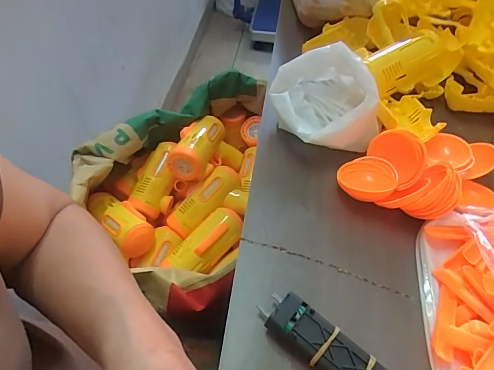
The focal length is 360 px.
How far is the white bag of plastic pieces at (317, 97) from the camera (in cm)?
41.8
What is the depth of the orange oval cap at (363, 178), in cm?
37.9
